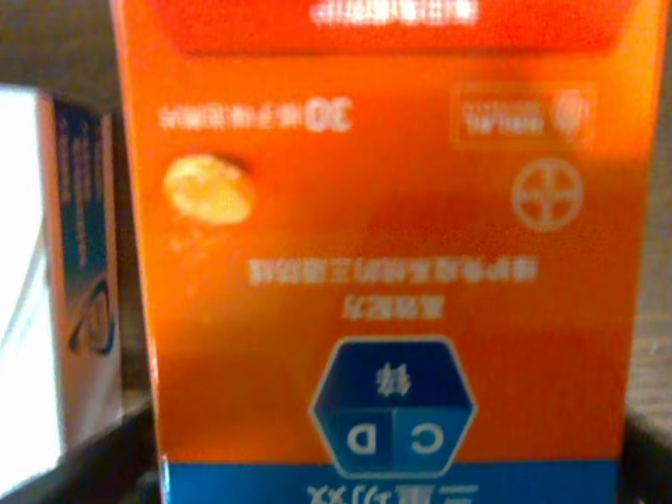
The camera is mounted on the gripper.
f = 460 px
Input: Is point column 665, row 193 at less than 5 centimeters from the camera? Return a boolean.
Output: False
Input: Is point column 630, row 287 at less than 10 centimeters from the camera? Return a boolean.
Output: True
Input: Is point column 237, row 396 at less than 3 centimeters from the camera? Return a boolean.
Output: False
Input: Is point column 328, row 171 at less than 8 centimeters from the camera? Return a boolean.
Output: True
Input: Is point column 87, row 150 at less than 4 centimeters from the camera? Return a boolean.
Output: False
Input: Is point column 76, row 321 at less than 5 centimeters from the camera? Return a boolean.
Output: False
